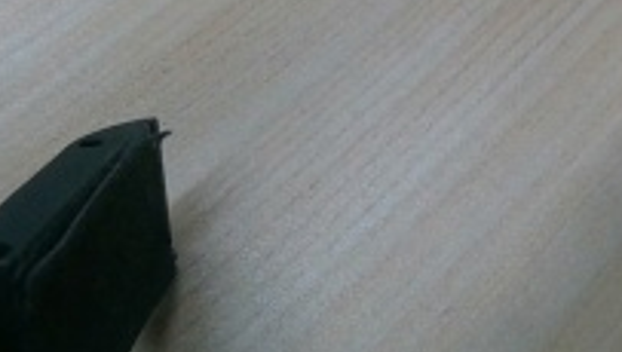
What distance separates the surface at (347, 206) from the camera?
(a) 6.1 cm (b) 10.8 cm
(b)
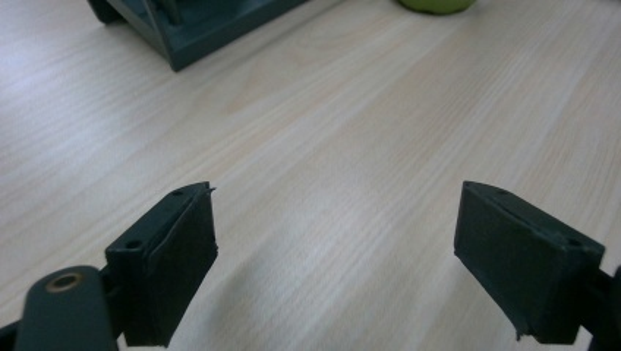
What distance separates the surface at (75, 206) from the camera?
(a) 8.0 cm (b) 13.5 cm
(b)
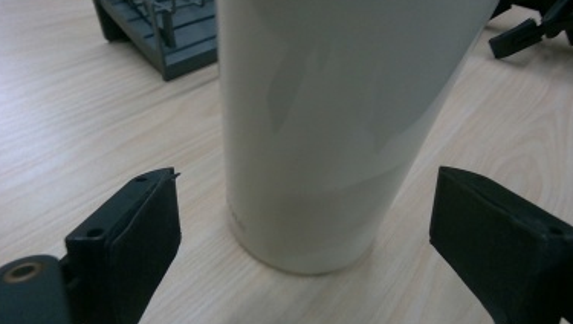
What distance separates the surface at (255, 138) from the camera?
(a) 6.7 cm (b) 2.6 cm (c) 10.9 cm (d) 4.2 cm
(c)
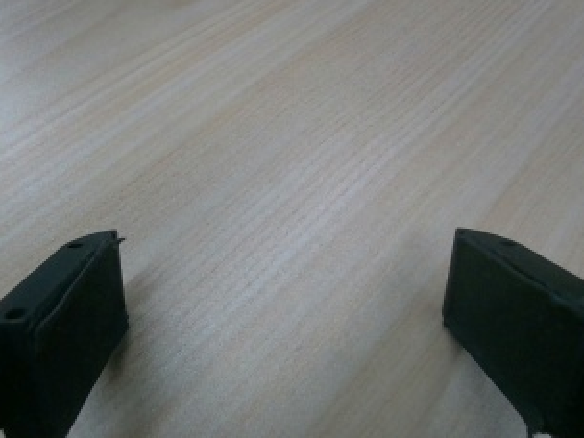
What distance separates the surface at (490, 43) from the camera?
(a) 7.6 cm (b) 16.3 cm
(b)
